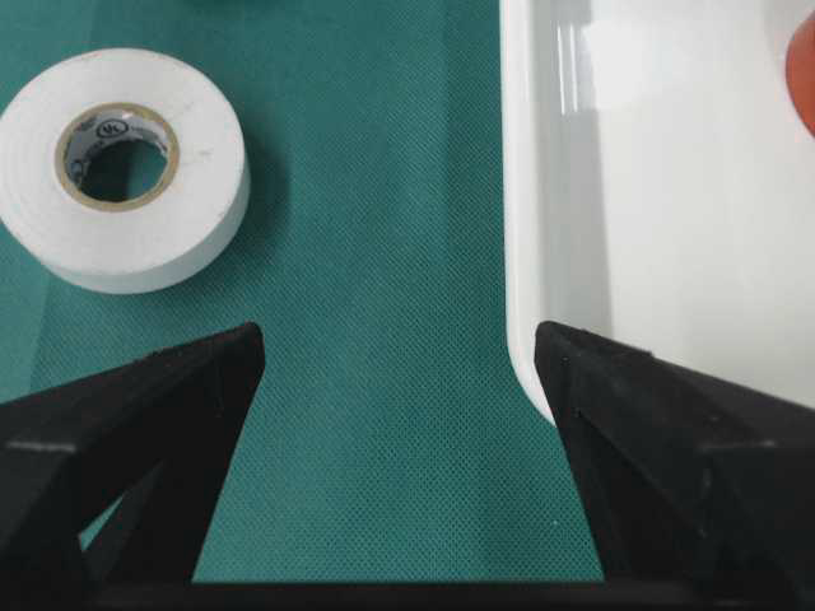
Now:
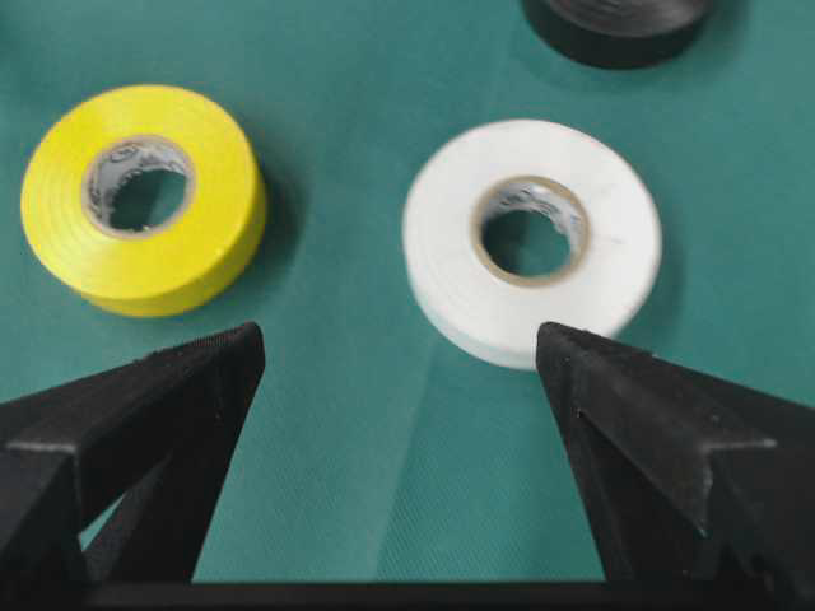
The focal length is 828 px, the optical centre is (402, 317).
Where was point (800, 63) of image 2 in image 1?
out of view
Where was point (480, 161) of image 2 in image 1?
[61, 95]
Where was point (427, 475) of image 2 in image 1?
hidden
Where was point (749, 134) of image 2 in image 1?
[340, 39]
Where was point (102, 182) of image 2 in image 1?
out of view
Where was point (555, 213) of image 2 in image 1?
[155, 138]
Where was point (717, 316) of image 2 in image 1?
[324, 212]
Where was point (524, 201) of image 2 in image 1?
[122, 131]
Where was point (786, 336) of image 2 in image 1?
[388, 221]
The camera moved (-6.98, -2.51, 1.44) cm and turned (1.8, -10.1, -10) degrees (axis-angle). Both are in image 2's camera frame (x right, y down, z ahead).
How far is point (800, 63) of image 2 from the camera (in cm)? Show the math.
In image 1: out of view, so can't triangulate
Depth ≈ 28.3 cm
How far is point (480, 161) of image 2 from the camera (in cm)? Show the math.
In image 1: (61, 95)
Lens distortion: small
With the camera's turn undone = (61, 95) rotated by (-1.8, 10.1, 10) degrees = (261, 93)
Shift in x = 261 - 480 = -219 px
Pixels from centre = 261 - 402 = -141 px
Depth = (focal length · move right - pixels from centre · move ahead) / shift = (828 · (-6.98) - (-141) · 1.44) / (-219) = (-5779.44 - (-203.04)) / (-219) = -5576.4 / (-219) = 25.5 cm
